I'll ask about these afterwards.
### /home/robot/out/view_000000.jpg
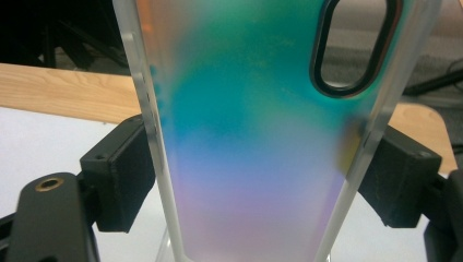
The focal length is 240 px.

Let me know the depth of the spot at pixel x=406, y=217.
7.7 cm
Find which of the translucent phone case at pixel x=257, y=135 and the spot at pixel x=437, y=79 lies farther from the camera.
The spot at pixel x=437, y=79
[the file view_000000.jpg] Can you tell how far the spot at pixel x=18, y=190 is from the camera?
26.4 cm
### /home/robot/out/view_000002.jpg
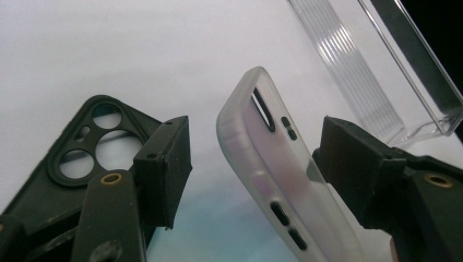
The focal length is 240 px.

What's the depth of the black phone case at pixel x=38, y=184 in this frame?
13.1 cm
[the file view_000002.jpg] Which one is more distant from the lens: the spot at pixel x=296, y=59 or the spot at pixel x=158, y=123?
The spot at pixel x=296, y=59
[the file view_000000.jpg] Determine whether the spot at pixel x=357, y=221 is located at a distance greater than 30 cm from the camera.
Nope
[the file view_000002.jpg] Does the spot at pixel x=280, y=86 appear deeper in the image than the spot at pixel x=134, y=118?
Yep
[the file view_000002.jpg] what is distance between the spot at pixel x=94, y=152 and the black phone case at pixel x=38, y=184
3.2 cm
